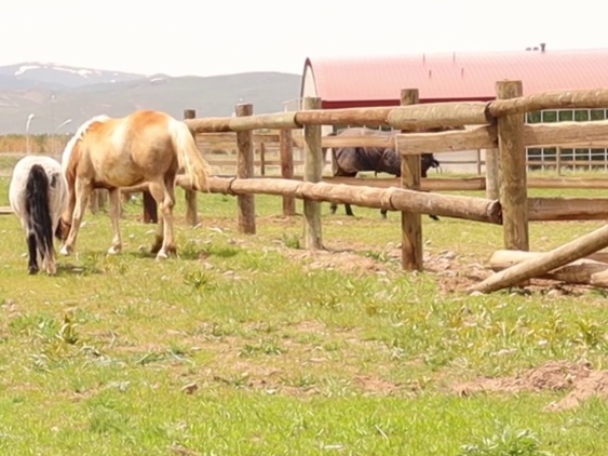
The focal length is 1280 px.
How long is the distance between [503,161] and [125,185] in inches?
217

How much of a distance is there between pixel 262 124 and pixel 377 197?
3.98 meters

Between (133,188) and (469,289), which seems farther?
(133,188)

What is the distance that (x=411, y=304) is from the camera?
10335 mm

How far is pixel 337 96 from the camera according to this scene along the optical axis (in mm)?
52480

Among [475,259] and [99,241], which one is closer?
[475,259]

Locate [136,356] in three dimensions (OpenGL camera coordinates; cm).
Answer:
(-114, -87, -867)

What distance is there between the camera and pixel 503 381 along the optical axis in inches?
305

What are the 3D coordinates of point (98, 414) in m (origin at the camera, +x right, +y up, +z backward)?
(-1.08, -0.99, -6.71)

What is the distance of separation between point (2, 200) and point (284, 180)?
1468 centimetres

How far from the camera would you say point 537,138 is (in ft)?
39.4

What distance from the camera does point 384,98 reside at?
170ft

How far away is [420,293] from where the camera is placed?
11040mm

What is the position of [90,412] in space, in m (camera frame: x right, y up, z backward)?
(-1.16, -1.00, -6.89)

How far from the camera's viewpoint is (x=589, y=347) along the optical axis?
8.57 m

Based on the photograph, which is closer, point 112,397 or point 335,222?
point 112,397

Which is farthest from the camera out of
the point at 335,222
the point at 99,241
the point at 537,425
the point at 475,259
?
the point at 335,222

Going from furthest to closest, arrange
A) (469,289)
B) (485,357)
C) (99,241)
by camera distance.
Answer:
(99,241) → (469,289) → (485,357)

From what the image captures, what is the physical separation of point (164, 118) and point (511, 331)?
7213 mm

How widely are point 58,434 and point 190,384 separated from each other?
140 cm

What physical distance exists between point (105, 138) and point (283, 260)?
2.85 meters

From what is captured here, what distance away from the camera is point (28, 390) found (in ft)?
24.8

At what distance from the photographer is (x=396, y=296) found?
10.8 m
